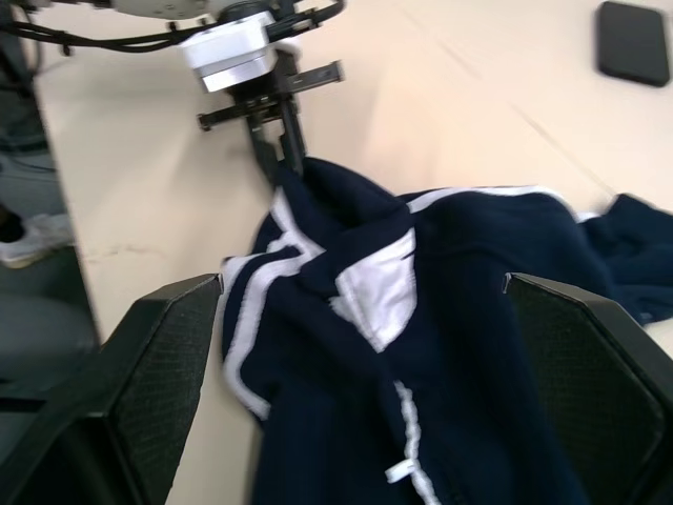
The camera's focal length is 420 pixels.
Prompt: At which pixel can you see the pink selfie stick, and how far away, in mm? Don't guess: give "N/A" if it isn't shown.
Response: N/A

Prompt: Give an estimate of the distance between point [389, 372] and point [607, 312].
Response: 141 millimeters

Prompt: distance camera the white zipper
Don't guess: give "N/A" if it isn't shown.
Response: 181 millimeters

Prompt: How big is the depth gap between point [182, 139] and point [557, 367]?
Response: 273 millimeters

